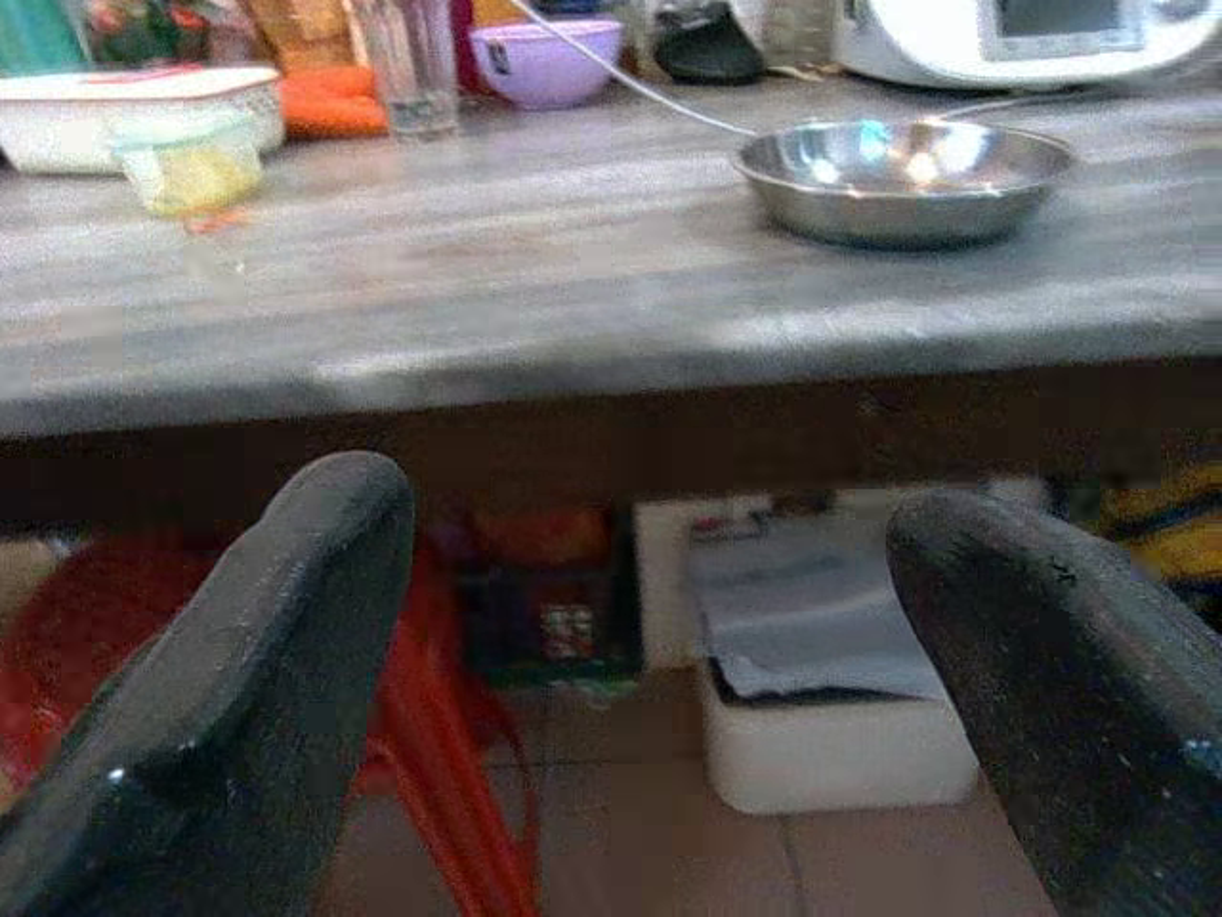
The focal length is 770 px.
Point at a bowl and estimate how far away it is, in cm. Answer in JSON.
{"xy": [804, 167], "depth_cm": 38.9}
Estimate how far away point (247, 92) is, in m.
0.540
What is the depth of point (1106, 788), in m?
0.065
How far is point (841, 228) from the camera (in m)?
0.326
